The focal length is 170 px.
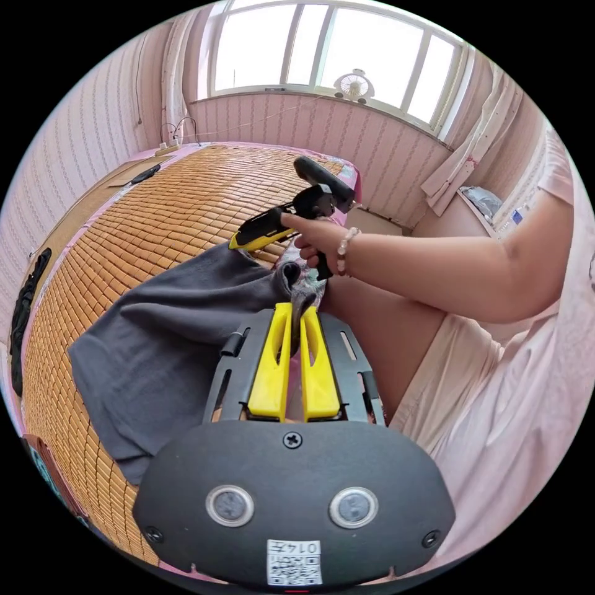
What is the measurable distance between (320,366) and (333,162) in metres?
1.026

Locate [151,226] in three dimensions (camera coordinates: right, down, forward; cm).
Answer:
(-41.3, -21.4, 35.1)

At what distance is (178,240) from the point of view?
1.099ft

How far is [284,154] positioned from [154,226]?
762mm

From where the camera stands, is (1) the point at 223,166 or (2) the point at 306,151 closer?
(1) the point at 223,166

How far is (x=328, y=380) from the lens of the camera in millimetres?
71

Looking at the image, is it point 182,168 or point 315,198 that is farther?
point 182,168

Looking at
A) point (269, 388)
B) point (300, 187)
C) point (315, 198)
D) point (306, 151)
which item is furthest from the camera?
point (306, 151)

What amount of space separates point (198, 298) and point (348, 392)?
0.809ft

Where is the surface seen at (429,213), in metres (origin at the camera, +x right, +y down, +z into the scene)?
(1.208, -0.832, 1.221)

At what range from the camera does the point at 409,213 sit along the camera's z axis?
1.423 m

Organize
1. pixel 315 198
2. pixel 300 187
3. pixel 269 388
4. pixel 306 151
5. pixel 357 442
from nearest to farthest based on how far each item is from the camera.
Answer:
pixel 357 442
pixel 269 388
pixel 315 198
pixel 300 187
pixel 306 151

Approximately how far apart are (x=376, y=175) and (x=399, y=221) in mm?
555

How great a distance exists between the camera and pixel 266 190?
19.00 inches

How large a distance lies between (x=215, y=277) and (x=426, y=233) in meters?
1.759

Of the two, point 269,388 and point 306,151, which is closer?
point 269,388

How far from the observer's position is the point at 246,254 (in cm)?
30.9

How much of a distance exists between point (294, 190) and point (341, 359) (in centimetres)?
57.6

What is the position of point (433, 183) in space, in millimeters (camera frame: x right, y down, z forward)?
(1096, -982, 963)

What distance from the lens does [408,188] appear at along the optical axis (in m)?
1.208

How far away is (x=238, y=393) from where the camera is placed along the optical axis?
6.3 cm

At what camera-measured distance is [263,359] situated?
0.260 ft

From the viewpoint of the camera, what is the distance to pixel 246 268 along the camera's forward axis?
0.300 m
